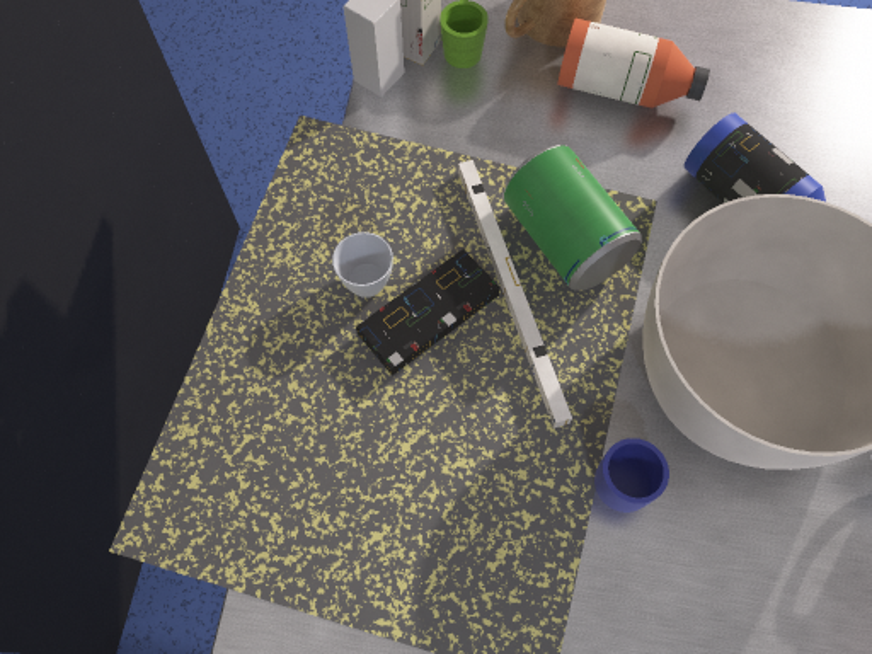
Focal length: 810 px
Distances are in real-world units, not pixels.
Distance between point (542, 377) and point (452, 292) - 10.7 centimeters
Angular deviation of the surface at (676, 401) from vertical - 6 degrees
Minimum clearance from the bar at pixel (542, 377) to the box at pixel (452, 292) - 0.5 centimeters
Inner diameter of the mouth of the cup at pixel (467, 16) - 3.7 centimeters
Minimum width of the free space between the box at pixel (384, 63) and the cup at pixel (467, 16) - 4.1 centimeters
